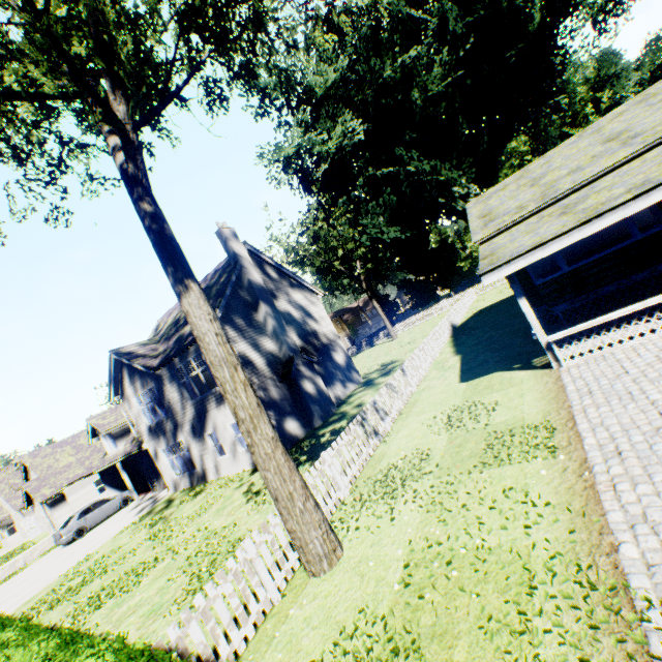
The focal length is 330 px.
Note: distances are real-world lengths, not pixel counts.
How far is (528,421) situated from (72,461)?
40.3 meters

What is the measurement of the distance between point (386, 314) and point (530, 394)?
39.6 m

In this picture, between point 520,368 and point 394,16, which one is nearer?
point 520,368

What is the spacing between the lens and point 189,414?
58.8ft

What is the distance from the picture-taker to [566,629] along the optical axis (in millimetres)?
3479

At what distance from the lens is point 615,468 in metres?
5.17

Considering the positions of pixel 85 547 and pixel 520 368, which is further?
pixel 85 547

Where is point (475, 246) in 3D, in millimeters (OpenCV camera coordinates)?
(16606, -9702, 38094)

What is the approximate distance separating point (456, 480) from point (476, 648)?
10.7 feet

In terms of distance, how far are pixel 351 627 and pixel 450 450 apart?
14.9 feet

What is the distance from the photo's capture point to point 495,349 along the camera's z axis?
47.7ft

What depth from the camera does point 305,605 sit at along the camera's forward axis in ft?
19.0

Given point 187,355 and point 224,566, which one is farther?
point 187,355

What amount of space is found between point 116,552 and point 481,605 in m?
16.7

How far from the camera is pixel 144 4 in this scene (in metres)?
9.95

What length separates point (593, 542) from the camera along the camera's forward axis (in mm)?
4246

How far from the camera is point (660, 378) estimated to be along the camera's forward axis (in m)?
6.73

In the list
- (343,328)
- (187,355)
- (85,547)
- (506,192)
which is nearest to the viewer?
(506,192)

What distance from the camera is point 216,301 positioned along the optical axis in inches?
653

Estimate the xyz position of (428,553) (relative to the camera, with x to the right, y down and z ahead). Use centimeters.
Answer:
(161, 368, 546)

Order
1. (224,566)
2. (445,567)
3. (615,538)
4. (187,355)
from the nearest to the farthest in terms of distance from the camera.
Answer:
1. (615,538)
2. (445,567)
3. (224,566)
4. (187,355)

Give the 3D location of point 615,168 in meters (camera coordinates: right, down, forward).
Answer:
(9.00, -5.14, 10.45)

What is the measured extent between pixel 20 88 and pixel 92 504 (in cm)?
2465
